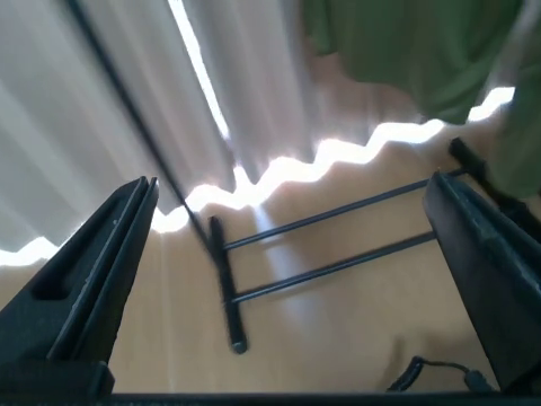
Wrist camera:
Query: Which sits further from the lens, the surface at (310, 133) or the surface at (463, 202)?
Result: the surface at (310, 133)
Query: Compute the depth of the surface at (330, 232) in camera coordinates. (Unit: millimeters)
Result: 988 mm
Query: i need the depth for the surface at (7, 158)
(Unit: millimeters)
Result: 824 mm
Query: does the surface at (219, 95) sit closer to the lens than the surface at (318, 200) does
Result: yes
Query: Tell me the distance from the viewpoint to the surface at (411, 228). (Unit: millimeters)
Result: 950 mm
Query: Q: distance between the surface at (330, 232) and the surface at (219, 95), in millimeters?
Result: 456 mm
